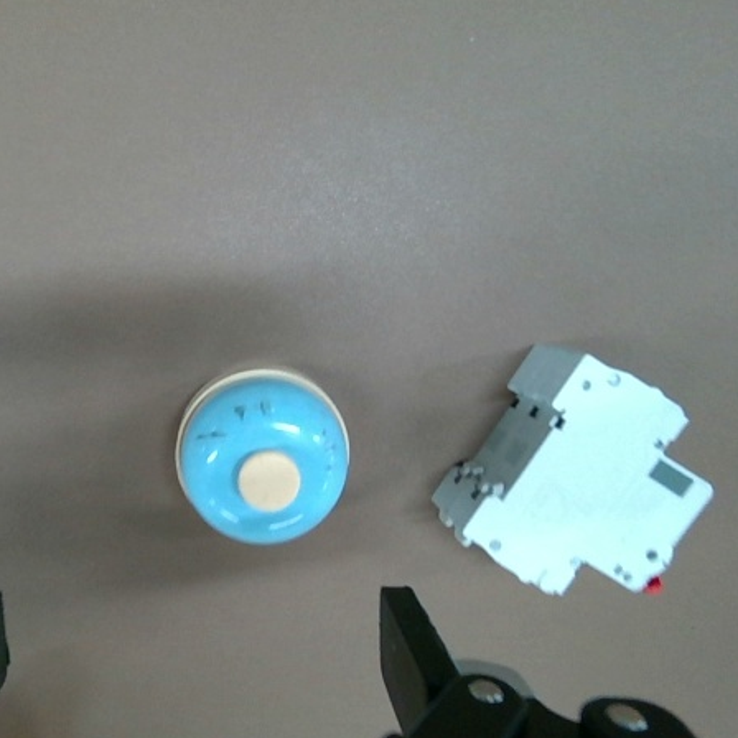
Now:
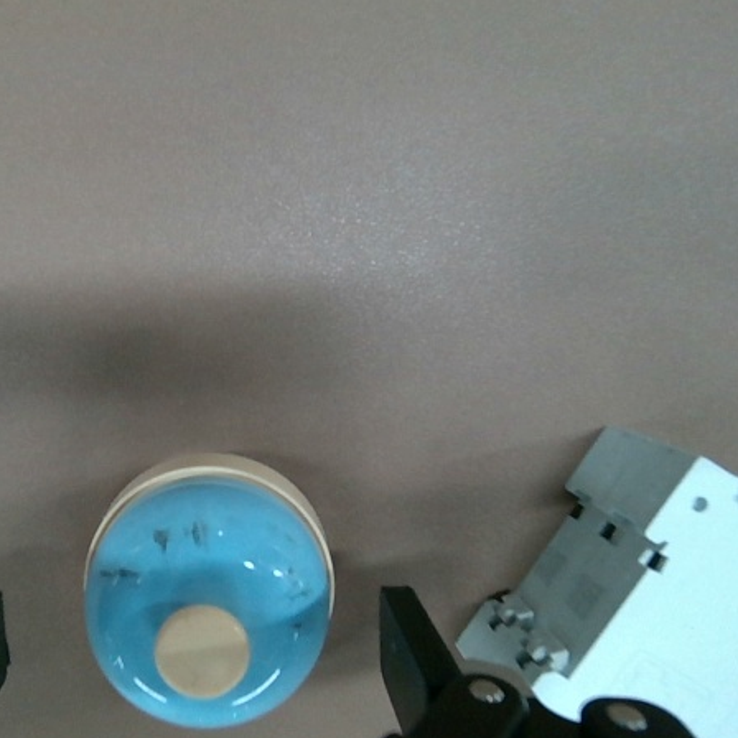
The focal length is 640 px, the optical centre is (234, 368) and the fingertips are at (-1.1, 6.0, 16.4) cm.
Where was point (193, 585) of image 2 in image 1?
[263, 439]
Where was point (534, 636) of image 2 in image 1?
[482, 480]
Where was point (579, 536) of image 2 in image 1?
[515, 417]
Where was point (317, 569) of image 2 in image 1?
[340, 434]
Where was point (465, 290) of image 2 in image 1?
[439, 249]
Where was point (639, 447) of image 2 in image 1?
[554, 353]
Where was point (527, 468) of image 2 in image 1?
[482, 373]
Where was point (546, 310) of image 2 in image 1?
[495, 262]
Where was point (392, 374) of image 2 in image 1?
[388, 308]
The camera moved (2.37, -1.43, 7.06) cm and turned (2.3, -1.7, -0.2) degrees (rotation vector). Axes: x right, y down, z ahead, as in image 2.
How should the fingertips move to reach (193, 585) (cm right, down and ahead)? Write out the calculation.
Match in image 1: (263, 439)
Lens distortion: small
With the camera's turn undone = (263, 439) rotated by (-2.3, 1.7, 0.2) degrees = (282, 465)
Shift in y = 465 - 585 = -120 px
Pixels from centre = 465 - 368 = 97 px
Depth = (focal length · move down - pixels from centre · move ahead) / shift = (640 · (-1.43) - 97 · 7.06) / (-120) = (-915.2 - 684.82) / (-120) = -1600.02 / (-120) = 13.3 cm
Right of the camera = (x - centre x) · depth / focal length = (193 - 234) · 13.3 / 640 = -0.9 cm
Down from the camera = (y - centre y) · depth / focal length = (585 - 368) · 13.3 / 640 = 4.5 cm
From the fingertips = (right, down, depth) - fingertips = (-0.9, 4.5, 13.3) - (-1.1, 6.0, 16.4) = (0.2, -1.5, -3.1) cm
Between the fingers? maybe
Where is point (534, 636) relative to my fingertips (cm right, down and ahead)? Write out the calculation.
Match in image 1: (482, 480)
Lens distortion: small
With the camera's turn undone = (482, 480) rotated by (-2.3, 1.7, 0.2) degrees = (506, 509)
Shift in y = 509 - 636 = -127 px
Pixels from centre = 509 - 368 = 141 px
Depth = (focal length · move down - pixels from centre · move ahead) / shift = (640 · (-1.43) - 141 · 7.06) / (-127) = (-915.2 - 995.46) / (-127) = -1910.66 / (-127) = 15.0 cm
Right of the camera = (x - centre x) · depth / focal length = (534 - 234) · 15.0 / 640 = 7.0 cm
Down from the camera = (y - centre y) · depth / focal length = (636 - 368) · 15.0 / 640 = 6.3 cm
From the fingertips = (right, down, depth) - fingertips = (7.0, 6.3, 15.0) - (-1.1, 6.0, 16.4) = (8.1, 0.3, -1.4) cm
Between the fingers? no
